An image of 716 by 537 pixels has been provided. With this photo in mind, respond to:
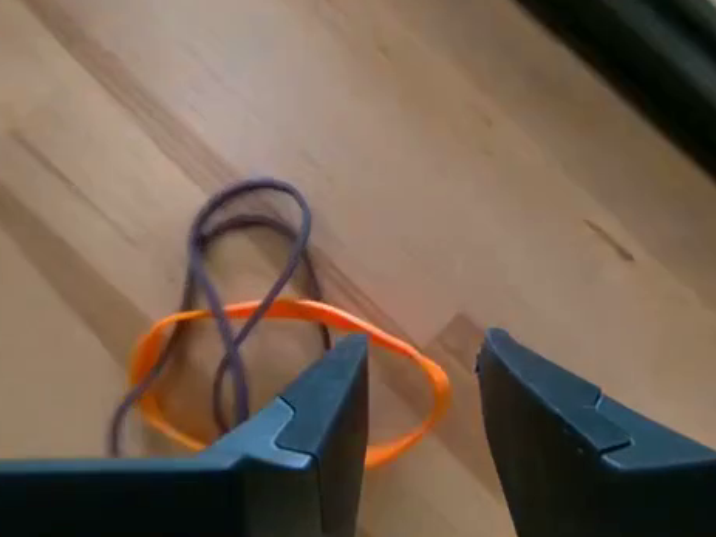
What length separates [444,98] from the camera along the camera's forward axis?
0.128 m

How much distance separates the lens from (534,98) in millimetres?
127

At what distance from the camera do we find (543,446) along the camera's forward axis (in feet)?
0.233

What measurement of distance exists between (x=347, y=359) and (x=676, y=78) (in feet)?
0.336

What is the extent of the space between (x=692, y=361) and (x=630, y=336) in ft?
0.052

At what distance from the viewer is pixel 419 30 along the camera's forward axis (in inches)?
5.14

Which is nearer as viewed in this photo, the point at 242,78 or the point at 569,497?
the point at 569,497

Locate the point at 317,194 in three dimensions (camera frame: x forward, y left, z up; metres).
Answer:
(0.127, 0.010, 0.019)

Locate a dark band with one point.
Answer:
(235,356)

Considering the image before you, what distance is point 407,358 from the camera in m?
0.121

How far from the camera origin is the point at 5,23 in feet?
0.451

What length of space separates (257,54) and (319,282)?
0.204ft

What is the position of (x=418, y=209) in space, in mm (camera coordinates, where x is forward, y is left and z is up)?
(125, -15, 15)

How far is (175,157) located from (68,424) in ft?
0.232

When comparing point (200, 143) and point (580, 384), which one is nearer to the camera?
point (580, 384)

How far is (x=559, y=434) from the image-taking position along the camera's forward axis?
66 millimetres

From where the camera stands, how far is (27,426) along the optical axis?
4.90 inches
